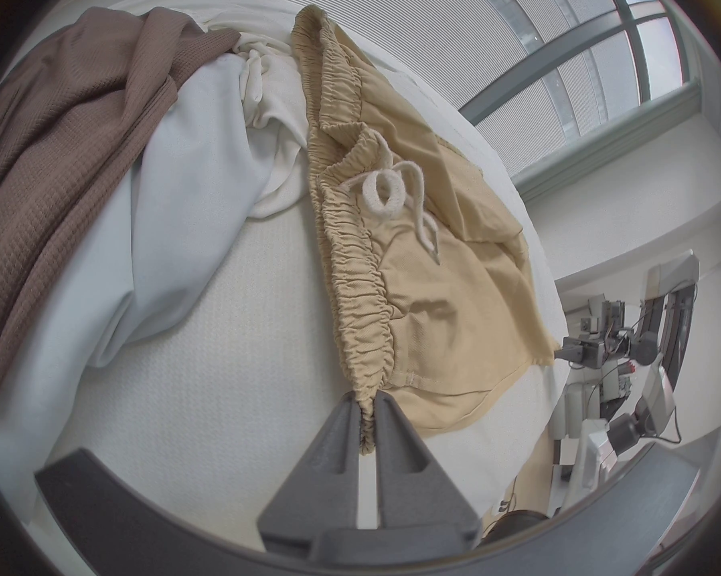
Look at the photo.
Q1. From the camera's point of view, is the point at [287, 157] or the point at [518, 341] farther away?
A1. I think the point at [518, 341].

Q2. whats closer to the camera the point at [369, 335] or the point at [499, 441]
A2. The point at [369, 335] sits closer.

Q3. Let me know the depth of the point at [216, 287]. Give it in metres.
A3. 0.083 m from the camera.

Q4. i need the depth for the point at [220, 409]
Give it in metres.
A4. Close to 0.067 m.

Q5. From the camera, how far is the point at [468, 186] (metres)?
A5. Roughly 0.205 m from the viewpoint.

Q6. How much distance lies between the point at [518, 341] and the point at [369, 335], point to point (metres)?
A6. About 0.260 m apart.

